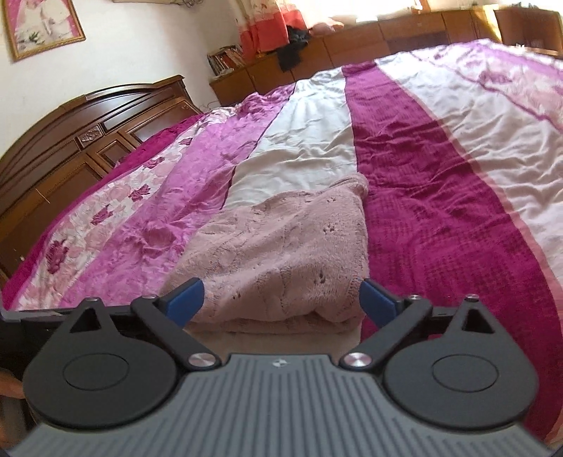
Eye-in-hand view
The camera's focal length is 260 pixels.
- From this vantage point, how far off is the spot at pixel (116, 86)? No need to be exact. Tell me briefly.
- 1270 millimeters, roughly.
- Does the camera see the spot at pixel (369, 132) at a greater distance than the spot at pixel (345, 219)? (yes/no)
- yes
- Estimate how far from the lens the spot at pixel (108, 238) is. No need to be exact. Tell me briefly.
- Around 664 millimeters.
